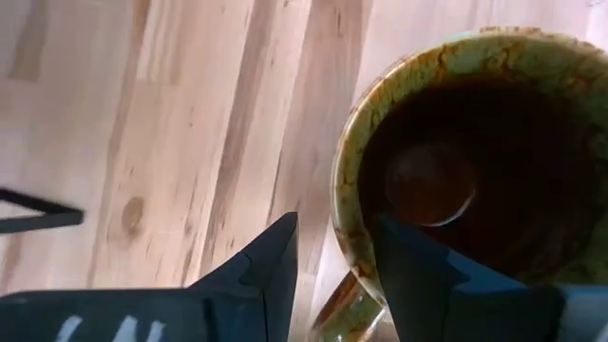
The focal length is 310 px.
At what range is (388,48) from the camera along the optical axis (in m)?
0.213

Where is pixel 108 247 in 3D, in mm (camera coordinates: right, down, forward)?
(-162, 61, 247)

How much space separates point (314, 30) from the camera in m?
0.223

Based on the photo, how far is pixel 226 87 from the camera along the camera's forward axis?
0.233m

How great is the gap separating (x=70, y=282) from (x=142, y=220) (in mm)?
85

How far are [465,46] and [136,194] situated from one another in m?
0.244

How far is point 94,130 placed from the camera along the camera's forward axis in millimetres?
253

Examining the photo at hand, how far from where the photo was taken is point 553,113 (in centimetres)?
11.7

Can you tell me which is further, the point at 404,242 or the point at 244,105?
the point at 244,105

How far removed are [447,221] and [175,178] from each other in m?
0.197

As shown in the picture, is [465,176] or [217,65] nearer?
[465,176]

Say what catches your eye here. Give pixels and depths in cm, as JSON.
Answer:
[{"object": "brown mug", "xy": [475, 161], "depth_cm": 17.8}]

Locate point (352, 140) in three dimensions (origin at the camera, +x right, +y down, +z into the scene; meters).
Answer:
(0.015, -0.011, 0.102)

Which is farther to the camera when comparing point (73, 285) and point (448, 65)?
point (73, 285)

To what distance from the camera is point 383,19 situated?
21.5 centimetres

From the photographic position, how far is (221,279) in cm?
6.0

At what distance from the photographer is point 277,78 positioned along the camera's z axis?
227 millimetres

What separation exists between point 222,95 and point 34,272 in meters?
0.221
